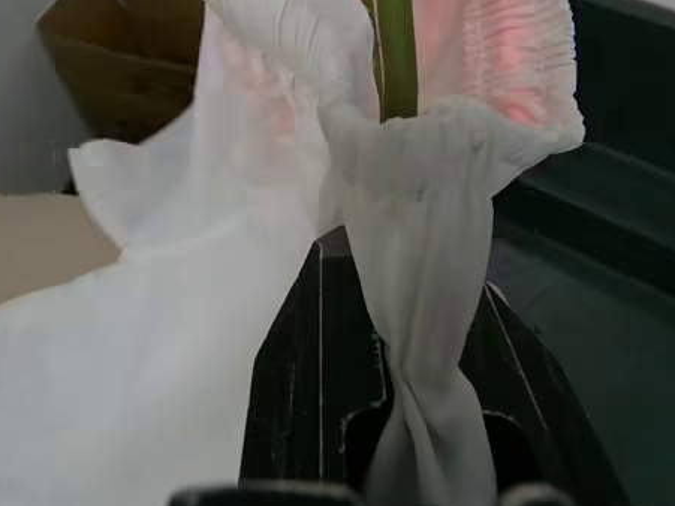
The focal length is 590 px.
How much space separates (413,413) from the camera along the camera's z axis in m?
0.062

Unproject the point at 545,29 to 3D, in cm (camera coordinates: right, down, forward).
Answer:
(3.5, -3.8, 9.7)

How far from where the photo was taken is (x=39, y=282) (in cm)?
38.0

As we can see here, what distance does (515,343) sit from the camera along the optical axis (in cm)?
6.5

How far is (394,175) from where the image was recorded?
63 millimetres

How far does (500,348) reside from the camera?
64mm

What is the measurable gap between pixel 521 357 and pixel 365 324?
0.67 inches

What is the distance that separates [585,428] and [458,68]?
0.210ft

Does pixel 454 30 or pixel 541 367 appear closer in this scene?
pixel 541 367

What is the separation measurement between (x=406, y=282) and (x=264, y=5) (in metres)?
0.062

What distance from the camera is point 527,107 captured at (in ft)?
0.312

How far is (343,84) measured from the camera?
0.076 m

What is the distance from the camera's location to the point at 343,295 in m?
0.069

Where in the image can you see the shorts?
(150, 351)

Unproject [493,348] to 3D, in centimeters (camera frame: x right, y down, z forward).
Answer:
(1.7, 1.0, 6.4)

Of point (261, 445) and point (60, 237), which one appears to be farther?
point (60, 237)

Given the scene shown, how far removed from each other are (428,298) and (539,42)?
0.057 m

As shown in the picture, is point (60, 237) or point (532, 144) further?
point (60, 237)
